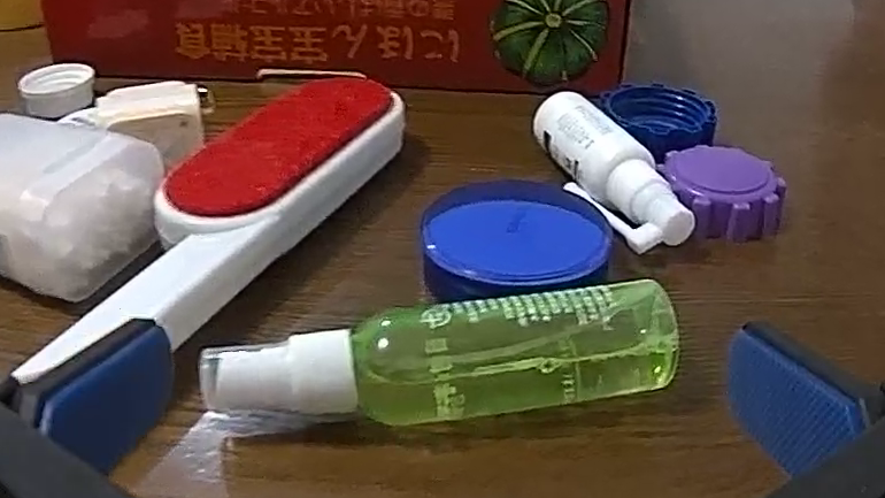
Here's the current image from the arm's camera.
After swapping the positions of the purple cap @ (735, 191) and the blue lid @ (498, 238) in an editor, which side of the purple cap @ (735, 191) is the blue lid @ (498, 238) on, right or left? right
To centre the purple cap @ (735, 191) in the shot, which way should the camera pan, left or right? right
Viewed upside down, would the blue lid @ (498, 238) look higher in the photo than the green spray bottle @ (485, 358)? no
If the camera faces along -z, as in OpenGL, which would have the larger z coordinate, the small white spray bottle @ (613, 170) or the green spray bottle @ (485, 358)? the green spray bottle
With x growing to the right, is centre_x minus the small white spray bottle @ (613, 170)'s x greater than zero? no
